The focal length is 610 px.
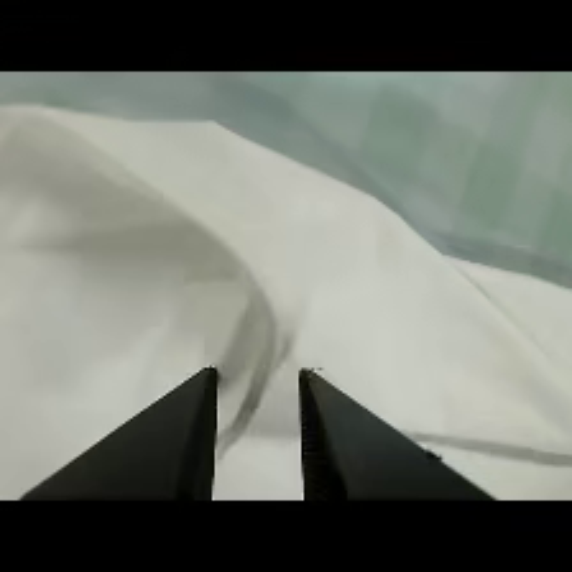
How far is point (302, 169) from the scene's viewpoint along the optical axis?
0.870 feet

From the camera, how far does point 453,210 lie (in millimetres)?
327

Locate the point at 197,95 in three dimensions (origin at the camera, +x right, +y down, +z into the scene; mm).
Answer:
(-26, -76, 232)

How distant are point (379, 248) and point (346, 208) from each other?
0.030 meters

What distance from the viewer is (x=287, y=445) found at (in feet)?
0.952

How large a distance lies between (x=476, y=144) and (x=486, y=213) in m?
0.040

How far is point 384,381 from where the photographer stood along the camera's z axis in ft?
1.050

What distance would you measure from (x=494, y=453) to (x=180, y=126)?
29.3 centimetres

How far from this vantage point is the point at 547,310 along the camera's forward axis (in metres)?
0.399

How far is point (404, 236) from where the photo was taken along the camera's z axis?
12.15 inches

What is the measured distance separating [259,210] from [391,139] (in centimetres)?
8.3

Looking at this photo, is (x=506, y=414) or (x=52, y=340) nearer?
(x=52, y=340)

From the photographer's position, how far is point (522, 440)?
41.1cm

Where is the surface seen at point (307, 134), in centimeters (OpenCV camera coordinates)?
(1.8, -7.0, 26.4)

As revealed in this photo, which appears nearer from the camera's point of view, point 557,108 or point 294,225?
point 294,225

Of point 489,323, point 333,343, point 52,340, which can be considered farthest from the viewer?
point 489,323

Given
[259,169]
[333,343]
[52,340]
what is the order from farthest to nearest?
1. [333,343]
2. [259,169]
3. [52,340]

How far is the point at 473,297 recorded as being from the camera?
0.350 metres

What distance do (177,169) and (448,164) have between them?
15.6 cm

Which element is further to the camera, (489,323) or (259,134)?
(489,323)

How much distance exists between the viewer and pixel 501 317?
0.370 m

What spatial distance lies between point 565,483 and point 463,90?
31.0cm

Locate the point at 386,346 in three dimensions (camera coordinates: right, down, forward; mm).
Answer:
(62, 26, 316)
